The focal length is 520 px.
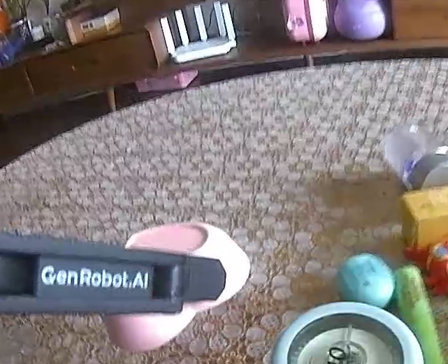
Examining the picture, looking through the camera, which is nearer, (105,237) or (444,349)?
(444,349)

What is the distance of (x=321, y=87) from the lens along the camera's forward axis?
58.1 cm

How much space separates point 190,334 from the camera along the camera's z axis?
12.14 inches

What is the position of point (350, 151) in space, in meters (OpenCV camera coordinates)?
(0.108, -0.027, 0.443)

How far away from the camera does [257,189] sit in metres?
0.428

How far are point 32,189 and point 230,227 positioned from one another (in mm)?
278

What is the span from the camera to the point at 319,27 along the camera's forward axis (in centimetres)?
170.9

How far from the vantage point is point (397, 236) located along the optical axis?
33.5 cm

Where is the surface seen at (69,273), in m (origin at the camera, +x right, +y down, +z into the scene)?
(-0.043, 0.023, 0.137)

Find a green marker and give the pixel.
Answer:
[424,326]

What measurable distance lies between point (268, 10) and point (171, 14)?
1.198 ft

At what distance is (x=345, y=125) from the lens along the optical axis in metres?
0.487

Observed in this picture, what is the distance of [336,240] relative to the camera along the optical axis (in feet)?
1.139

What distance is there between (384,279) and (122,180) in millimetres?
305

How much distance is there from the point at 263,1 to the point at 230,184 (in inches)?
65.34

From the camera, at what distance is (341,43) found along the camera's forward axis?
170.6 cm

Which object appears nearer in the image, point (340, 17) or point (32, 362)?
point (32, 362)

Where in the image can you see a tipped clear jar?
[429, 158]

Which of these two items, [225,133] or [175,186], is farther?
[225,133]
